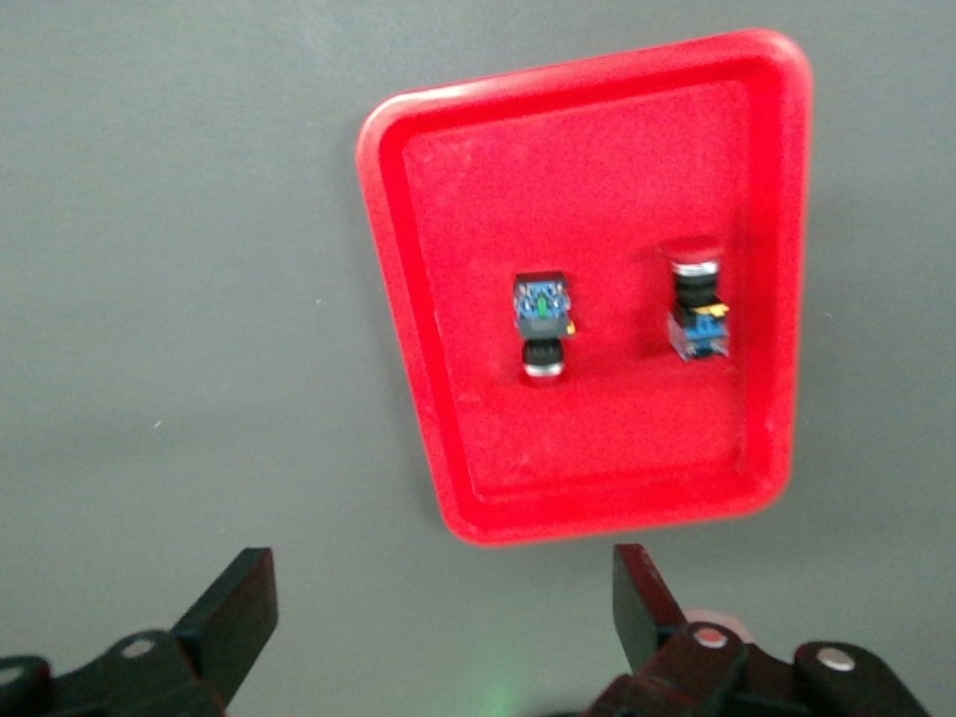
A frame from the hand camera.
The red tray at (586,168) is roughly 266 mm across.
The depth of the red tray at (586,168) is 373 mm.
